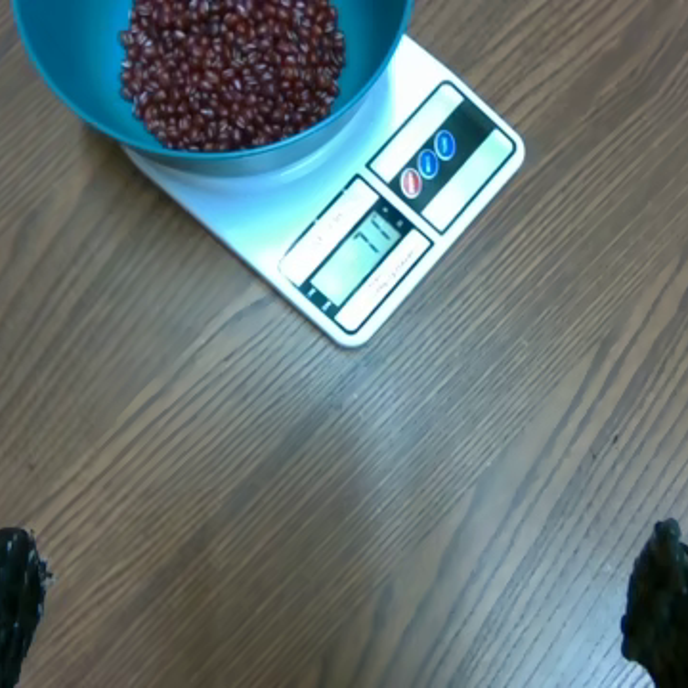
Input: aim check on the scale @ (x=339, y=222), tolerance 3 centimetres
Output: Yes
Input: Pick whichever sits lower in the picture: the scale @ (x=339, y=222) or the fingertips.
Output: The fingertips
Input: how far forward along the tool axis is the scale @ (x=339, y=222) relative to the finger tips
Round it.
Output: 0.25 metres
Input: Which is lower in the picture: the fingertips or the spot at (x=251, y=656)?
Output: The spot at (x=251, y=656)
